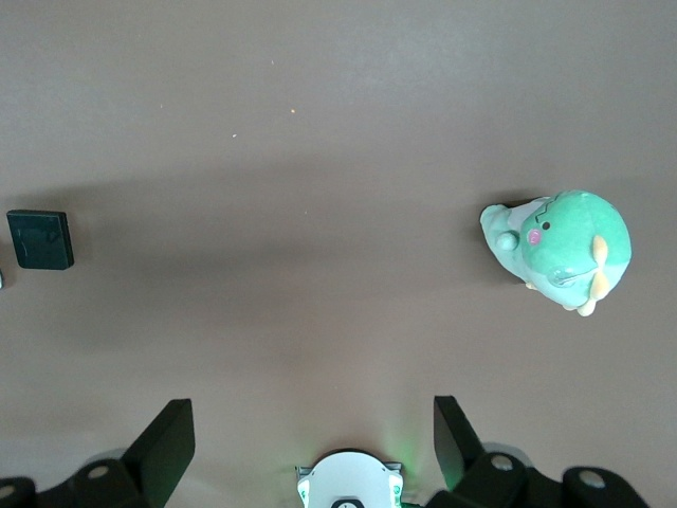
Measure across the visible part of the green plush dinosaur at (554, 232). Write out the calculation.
Physical size ≈ 13.8 cm
Opposite edges: (520, 205), (617, 284)
Size in pixels = sqrt((617 - 520)^2 + (284 - 205)^2) = 125 px
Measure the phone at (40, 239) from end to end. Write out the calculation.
Physical size ≈ 8.5 cm
Opposite edges: (35, 210), (45, 269)
Size in pixels = sqrt((45 - 35)^2 + (269 - 210)^2) = 60 px
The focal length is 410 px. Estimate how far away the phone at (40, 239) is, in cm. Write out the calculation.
Distance from the camera = focal length * physical size / size in pixels = 410 * 8.5 / 60 = 58.1 cm
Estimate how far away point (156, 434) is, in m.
0.124
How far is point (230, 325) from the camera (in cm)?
63.0
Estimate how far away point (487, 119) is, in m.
0.521
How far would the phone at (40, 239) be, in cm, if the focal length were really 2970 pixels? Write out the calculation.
Distance from the camera = focal length * physical size / size in pixels = 2970 * 8.5 / 60 = 420.8 cm
